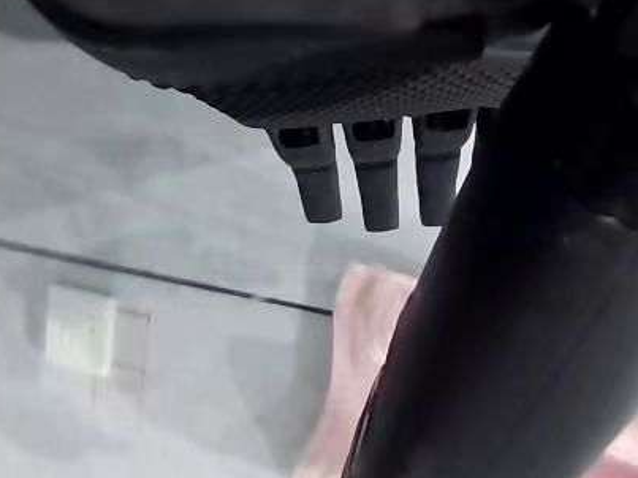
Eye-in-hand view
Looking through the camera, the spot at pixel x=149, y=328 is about 54 cm away.
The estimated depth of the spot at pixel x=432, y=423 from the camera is 6 cm.
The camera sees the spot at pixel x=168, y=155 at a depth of 53 cm.
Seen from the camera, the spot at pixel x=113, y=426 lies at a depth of 56 cm.
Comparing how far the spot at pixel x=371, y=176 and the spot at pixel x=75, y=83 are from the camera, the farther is the spot at pixel x=75, y=83.
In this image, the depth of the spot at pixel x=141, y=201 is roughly 54 cm.
